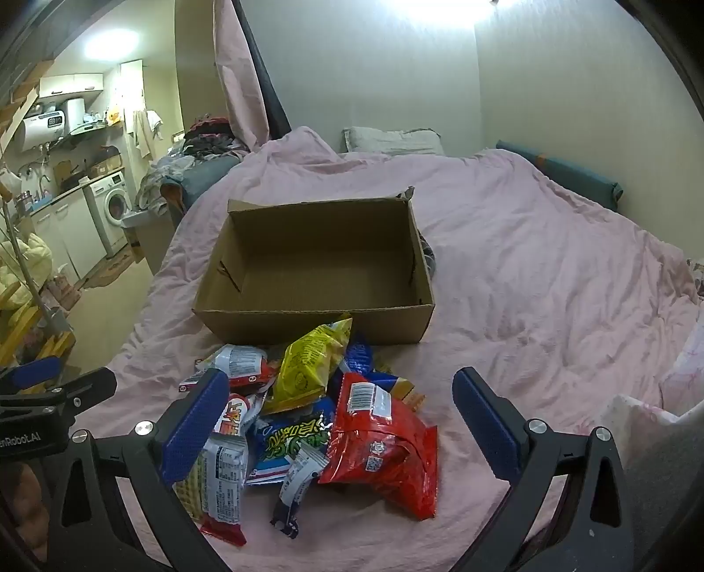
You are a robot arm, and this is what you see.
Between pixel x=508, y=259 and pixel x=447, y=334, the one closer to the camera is pixel x=447, y=334.
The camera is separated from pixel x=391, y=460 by 160 mm.
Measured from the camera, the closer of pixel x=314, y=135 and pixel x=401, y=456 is pixel x=401, y=456.
